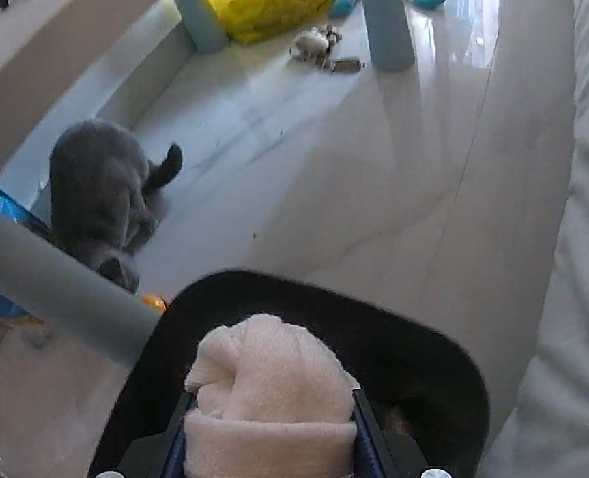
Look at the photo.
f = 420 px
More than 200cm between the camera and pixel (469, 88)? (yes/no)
no
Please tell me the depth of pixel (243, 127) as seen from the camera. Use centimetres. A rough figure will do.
77
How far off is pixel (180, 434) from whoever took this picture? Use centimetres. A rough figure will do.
9
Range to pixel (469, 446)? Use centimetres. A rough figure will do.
19
